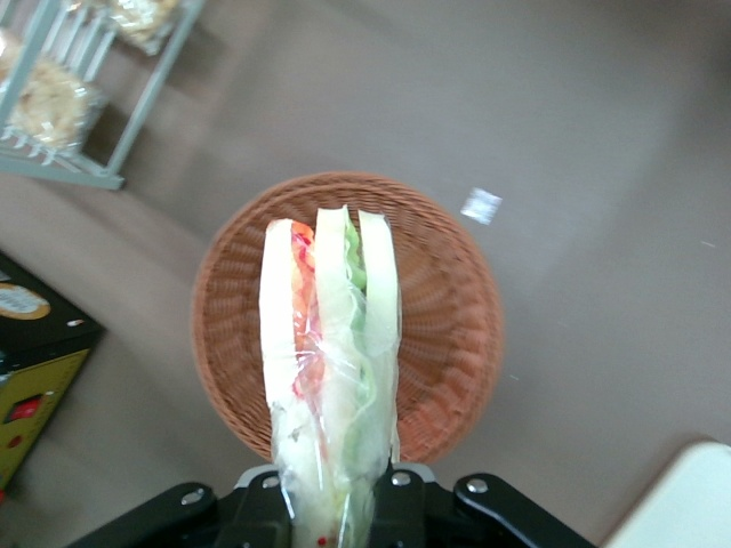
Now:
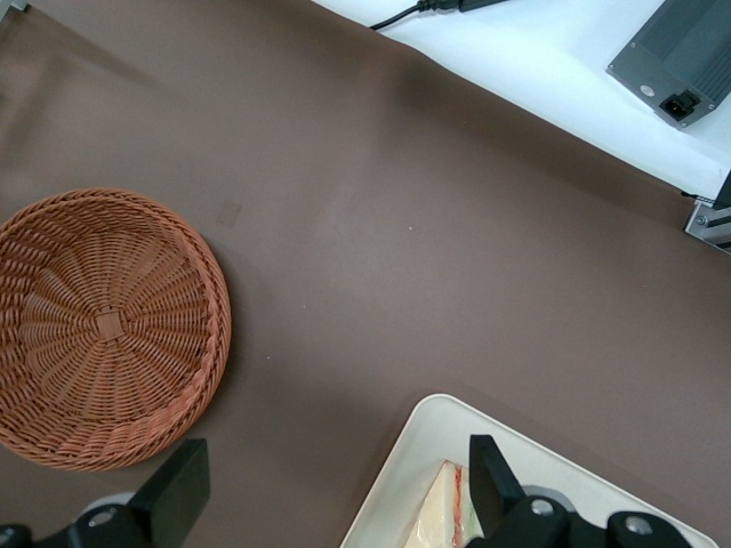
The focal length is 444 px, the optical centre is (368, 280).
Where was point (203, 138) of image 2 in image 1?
[457, 110]
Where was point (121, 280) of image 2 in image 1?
hidden
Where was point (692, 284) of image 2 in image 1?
out of view
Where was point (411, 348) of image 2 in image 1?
[685, 385]
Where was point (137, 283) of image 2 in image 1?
hidden
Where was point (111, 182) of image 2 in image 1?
[344, 156]
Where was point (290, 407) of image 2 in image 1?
[533, 431]
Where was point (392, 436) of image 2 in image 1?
[647, 477]
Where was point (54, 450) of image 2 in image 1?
hidden
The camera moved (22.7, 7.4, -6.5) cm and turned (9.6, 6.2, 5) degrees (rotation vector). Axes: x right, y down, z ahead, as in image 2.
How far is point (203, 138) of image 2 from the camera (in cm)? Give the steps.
In image 1: (457, 110)
Lens distortion: small
With the camera's turn undone = (457, 110) rotated by (-9.6, -6.2, -5) degrees = (394, 188)
Disparity in x = 394 - 203 = 191 px
Pixels from centre = 394 - 368 = 26 px
Depth = (focal length × move right - pixels from centre × move ahead) / disparity = (444 × 22.7 - 26 × (-6.5)) / 191 = (10078.8 - (-169)) / 191 = 10247.8 / 191 = 53.7 cm
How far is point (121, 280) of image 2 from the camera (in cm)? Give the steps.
In image 1: hidden, so can't triangulate
Estimated depth ≈ 50.6 cm
